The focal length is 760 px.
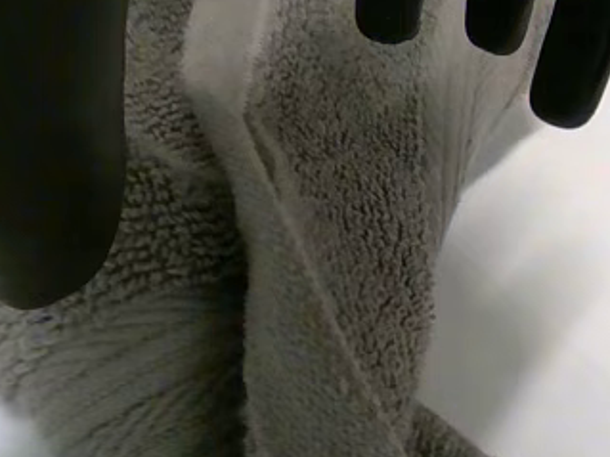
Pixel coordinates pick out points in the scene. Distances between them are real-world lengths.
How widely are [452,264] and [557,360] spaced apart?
0.041m

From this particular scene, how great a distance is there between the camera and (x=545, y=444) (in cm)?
18.2

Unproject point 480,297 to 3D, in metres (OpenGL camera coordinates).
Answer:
(0.051, -0.020, -0.215)

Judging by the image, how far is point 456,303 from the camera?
0.689 ft

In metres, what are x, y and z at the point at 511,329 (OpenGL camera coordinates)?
(0.058, -0.029, -0.208)

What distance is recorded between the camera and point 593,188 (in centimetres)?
27.3

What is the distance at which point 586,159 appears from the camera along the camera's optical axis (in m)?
0.288

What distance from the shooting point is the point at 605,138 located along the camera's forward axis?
305 mm

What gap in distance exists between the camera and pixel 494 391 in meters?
0.190

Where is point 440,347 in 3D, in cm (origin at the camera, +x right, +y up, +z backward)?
(3.6, -3.2, -19.9)

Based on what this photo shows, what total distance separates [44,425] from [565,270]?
15.7 centimetres

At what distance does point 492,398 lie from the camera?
0.619ft

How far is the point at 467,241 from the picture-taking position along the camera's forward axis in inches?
9.11

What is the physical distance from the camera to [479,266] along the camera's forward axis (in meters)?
0.224
